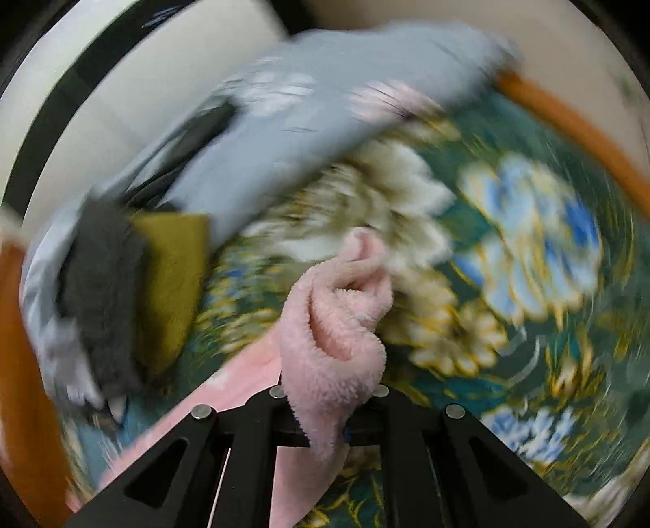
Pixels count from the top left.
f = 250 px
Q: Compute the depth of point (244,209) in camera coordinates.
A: 341 mm
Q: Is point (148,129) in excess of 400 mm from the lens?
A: yes
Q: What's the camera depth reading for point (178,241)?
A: 323 mm
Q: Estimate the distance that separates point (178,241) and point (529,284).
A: 456 mm
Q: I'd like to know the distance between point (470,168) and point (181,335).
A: 473 mm
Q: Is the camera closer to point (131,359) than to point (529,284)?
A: no
